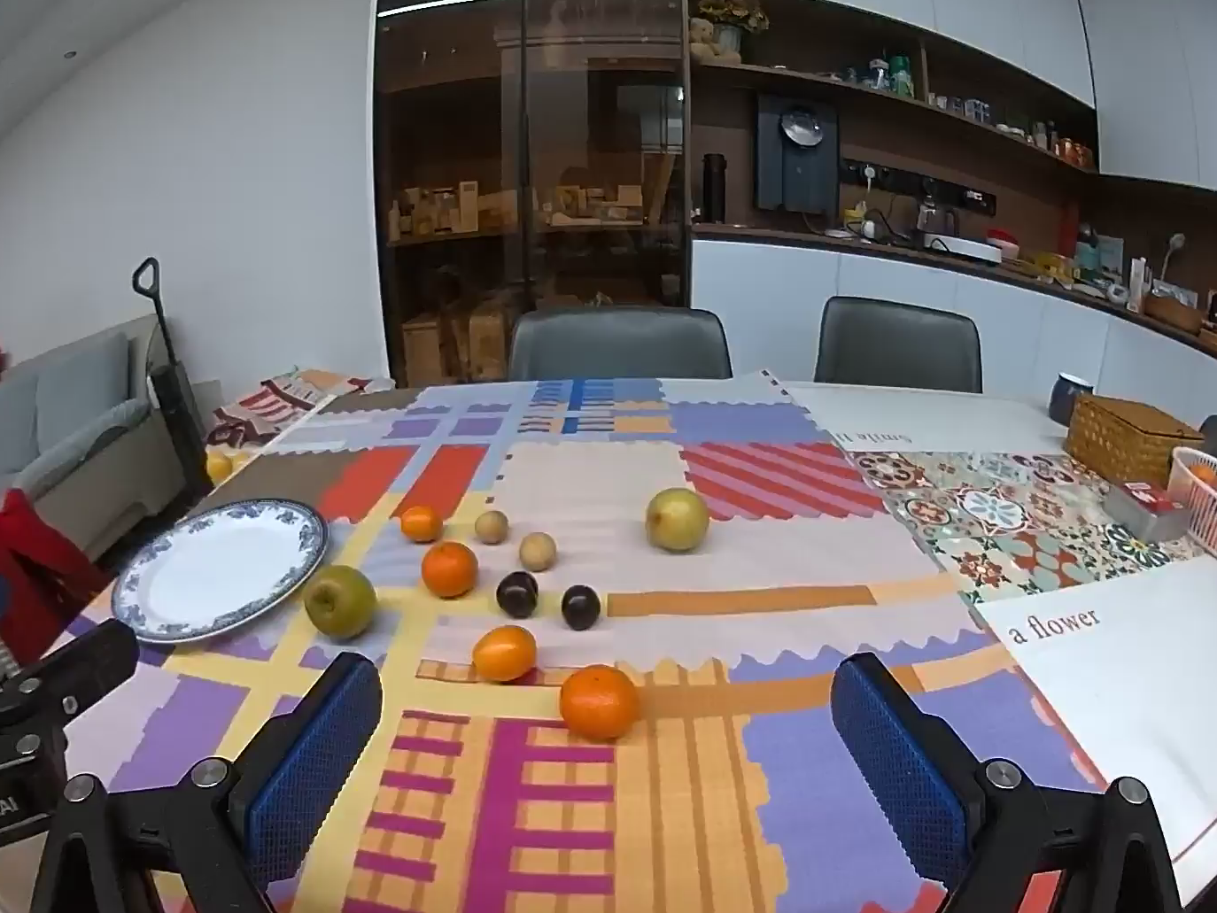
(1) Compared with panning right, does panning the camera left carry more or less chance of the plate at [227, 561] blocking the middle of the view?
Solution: more
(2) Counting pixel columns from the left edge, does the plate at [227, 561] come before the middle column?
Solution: yes
